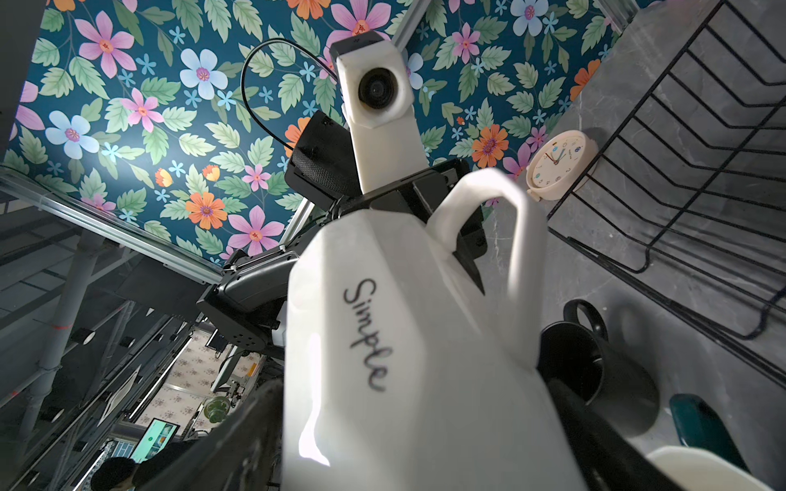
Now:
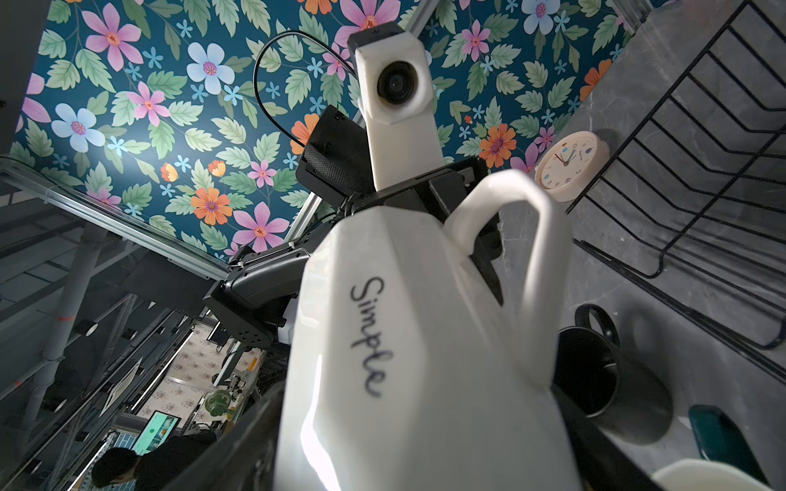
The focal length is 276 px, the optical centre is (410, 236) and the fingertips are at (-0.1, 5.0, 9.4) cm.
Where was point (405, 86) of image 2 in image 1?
[386, 92]
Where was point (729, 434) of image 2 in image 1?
[707, 421]
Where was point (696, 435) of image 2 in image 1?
[676, 423]
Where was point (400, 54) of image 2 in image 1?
[379, 61]
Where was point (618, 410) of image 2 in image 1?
[605, 402]
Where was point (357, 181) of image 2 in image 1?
[345, 184]
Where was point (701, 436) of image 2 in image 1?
[680, 424]
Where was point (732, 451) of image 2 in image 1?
[710, 437]
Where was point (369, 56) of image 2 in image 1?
[349, 63]
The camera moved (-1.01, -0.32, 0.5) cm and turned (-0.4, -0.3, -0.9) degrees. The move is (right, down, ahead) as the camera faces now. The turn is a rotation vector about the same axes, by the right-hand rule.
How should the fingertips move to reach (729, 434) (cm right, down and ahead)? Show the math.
Same point in image 1: (707, 421)
Lens distortion: small
With the camera's turn undone = (707, 421) rotated by (0.4, 0.3, 0.9) degrees = (706, 424)
Shift in x = 706 − 729 = -23 px
Pixels from centre = 706 − 410 = 296 px
Depth = (focal length × move right − pixels from centre × move ahead) ÷ shift = (276 × (-1.01) − 296 × 0.5) ÷ (-23) = (-278.76 − 148) ÷ (-23) = -426.76 ÷ (-23) = 18.6 cm
Right of the camera ≈ 21.5 cm
Down from the camera ≈ 12.7 cm
From the fingertips = (right, down, depth) − fingertips = (21.5, 12.7, 18.6) − (-0.1, 5.0, 9.4) = (21.6, 7.7, 9.2) cm
Would the fingertips close on that exact spot? no
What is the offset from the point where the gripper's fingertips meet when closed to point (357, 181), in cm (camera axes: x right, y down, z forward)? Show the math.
Same point in image 1: (345, 184)
Lens distortion: small
With the camera's turn undone = (345, 184) rotated by (0.4, 0.3, 0.9) degrees = (347, 181)
Shift in x = 347 − 357 = -10 px
Pixels from centre = 347 − 410 = -63 px
Depth = (focal length × move right − pixels from centre × move ahead) ÷ shift = (276 × (-1.01) − (-63) × 0.5) ÷ (-10) = (-278.76 − (-31.5)) ÷ (-10) = -247.26 ÷ (-10) = 24.7 cm
Right of the camera ≈ -4.8 cm
Down from the camera ≈ -4.7 cm
From the fingertips = (right, down, depth) − fingertips = (-4.8, -4.7, 24.7) − (-0.1, 5.0, 9.4) = (-4.7, -9.7, 15.3) cm
Would the fingertips close on that exact spot? no
